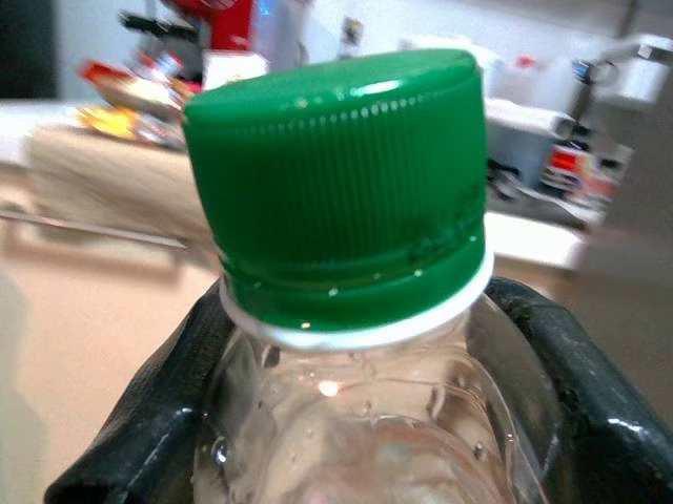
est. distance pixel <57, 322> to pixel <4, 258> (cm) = 9.1
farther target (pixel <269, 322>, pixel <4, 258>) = pixel <4, 258>
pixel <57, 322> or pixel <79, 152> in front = pixel <79, 152>
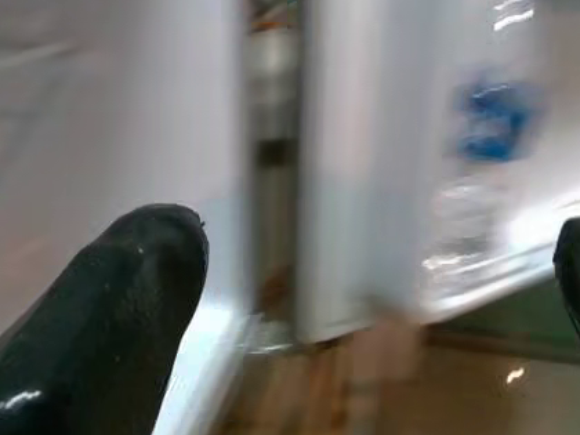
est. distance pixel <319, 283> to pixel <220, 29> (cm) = 17.3
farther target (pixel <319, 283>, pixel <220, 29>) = pixel <319, 283>
